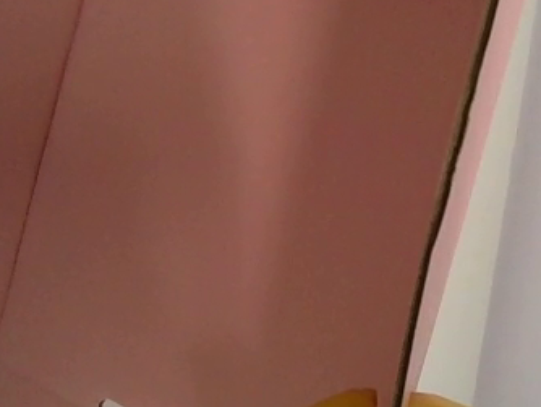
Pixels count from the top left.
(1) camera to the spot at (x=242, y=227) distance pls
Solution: about 106 mm
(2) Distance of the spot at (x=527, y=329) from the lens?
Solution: about 581 mm
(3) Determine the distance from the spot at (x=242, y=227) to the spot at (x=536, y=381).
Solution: about 581 mm
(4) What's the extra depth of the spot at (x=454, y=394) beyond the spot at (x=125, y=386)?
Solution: about 438 mm
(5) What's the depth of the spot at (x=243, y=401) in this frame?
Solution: about 108 mm
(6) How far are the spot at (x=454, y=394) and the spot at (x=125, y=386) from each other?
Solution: about 497 mm
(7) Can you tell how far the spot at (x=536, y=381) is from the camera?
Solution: about 595 mm
